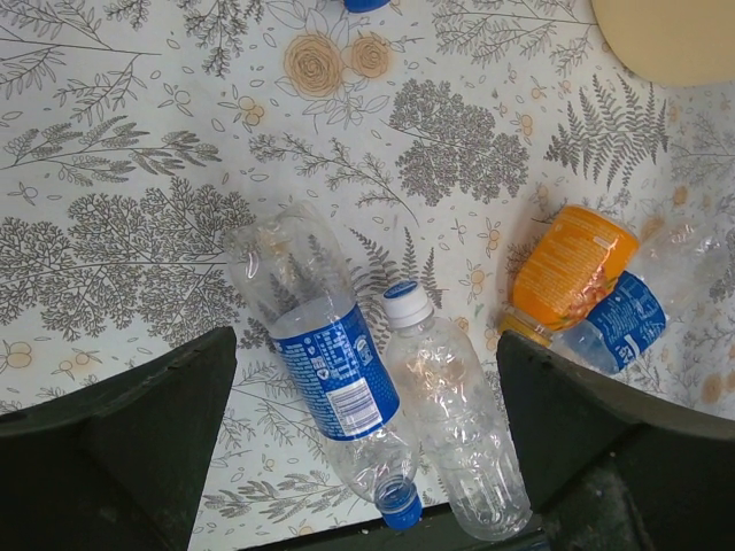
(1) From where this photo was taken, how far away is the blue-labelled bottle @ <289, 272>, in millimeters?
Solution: 283mm
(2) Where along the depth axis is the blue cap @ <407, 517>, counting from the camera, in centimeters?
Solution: 31.0cm
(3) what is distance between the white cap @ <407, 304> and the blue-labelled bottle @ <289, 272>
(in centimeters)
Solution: 7.7cm
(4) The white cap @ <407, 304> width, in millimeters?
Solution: 29mm
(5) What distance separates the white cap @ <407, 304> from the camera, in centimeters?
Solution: 28.9cm
